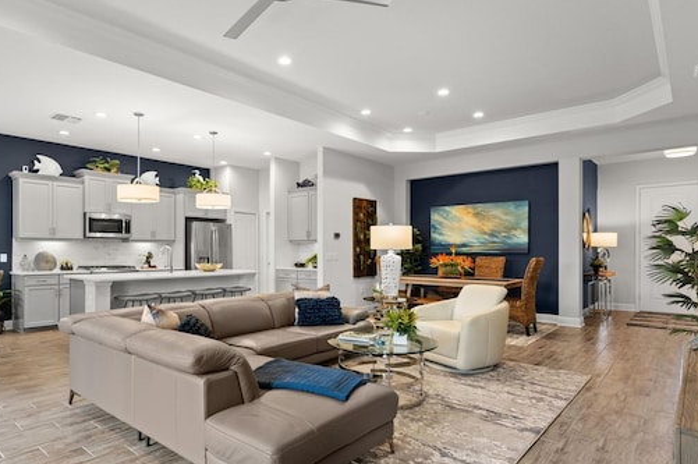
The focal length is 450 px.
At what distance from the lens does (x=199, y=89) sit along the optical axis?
4719 millimetres

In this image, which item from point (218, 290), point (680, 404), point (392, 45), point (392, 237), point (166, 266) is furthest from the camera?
point (166, 266)

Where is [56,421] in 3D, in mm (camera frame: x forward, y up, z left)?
(3050, -1370, 2118)

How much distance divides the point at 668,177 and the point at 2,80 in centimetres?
1035

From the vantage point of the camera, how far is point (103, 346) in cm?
293

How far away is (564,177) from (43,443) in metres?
7.41

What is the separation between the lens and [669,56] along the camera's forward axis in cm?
431

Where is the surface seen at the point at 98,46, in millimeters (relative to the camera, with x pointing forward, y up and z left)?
(3865, 1629, 2213)

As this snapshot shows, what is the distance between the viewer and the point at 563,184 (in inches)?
291

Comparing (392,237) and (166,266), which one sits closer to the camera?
(392,237)

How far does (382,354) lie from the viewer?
10.9 ft

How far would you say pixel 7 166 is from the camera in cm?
653

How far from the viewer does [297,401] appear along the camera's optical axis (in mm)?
2348

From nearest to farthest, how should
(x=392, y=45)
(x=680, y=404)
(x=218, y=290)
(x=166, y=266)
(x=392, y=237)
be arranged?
(x=680, y=404)
(x=392, y=45)
(x=392, y=237)
(x=218, y=290)
(x=166, y=266)

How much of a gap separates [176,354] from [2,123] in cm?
570

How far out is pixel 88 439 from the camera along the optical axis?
2783 mm

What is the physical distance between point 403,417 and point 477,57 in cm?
361

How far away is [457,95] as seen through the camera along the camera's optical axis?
595 cm

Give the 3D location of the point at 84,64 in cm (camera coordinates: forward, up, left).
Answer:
(404, 154, 245)

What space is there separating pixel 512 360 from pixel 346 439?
130 inches

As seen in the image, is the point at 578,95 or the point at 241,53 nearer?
the point at 241,53

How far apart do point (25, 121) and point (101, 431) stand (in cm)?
490
